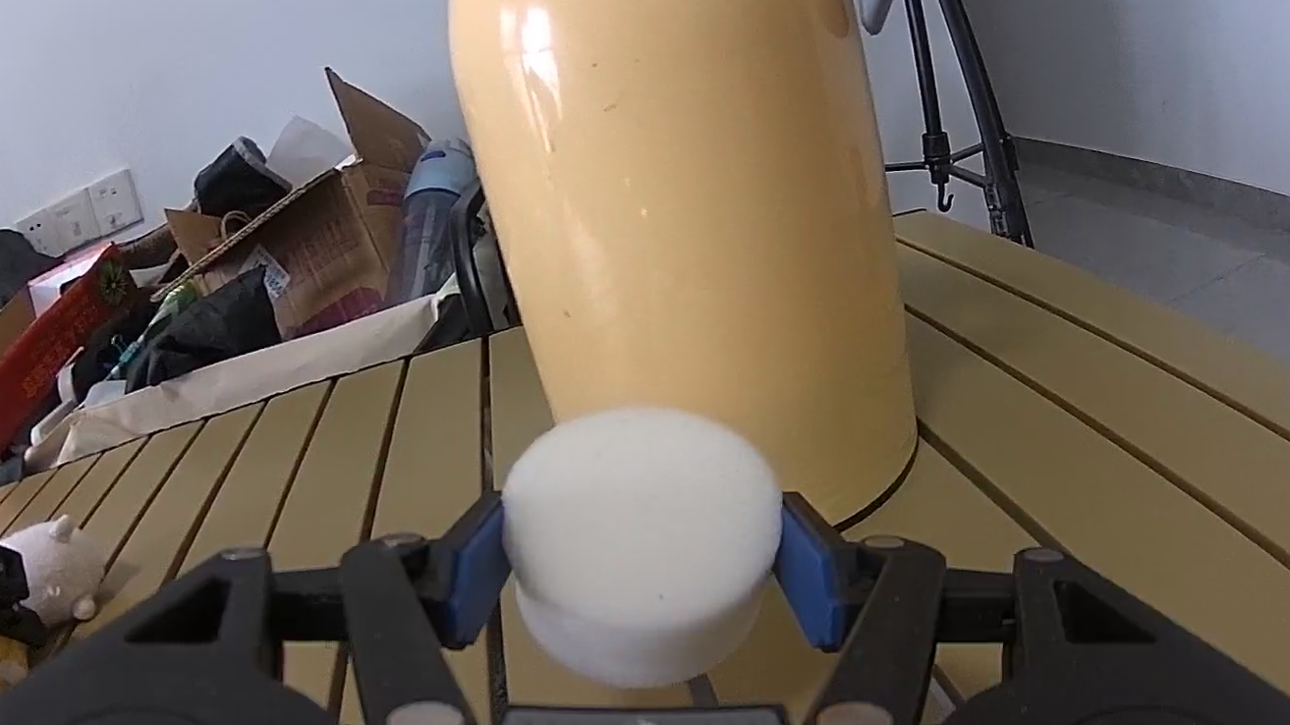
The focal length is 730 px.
Q1. Teleop here, how wide is the squat white foam disc near 644,520 so I can set the jaws? No need to be exact. Don't use digits.
A1. Five centimetres.

Q2. Of the cream thermos jug near 660,63 and the squat white foam disc near 644,520, which sits deeper in the scene?
A2. The cream thermos jug.

